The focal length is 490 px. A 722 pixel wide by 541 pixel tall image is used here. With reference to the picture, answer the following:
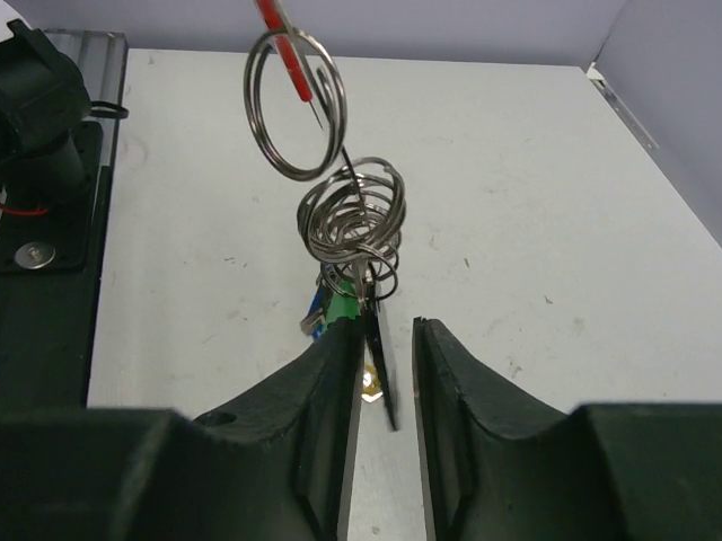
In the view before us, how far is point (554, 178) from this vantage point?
0.624m

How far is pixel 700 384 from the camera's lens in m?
0.461

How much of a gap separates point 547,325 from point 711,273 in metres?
0.258

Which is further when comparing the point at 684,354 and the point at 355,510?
the point at 684,354

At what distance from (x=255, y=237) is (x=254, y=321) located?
9.7cm

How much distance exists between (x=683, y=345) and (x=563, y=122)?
0.376 m

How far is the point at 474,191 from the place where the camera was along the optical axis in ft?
1.920

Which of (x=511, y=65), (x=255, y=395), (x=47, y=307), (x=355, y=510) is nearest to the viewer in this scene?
(x=255, y=395)

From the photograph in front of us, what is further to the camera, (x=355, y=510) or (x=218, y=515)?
(x=355, y=510)

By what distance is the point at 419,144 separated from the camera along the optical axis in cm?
62.2

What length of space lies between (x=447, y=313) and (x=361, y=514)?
0.644 feet

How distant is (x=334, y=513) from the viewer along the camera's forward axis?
8.6cm

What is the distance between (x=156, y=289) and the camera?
17.42 inches

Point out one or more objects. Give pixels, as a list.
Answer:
- large wire ring [296, 107]
- thin black key [385, 384]

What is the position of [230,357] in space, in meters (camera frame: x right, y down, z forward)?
(-0.107, 0.072, 0.413)

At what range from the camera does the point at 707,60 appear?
24.72 inches

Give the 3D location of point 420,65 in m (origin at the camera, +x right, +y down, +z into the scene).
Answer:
(0.091, -0.312, 0.740)

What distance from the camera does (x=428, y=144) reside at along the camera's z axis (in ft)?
2.049
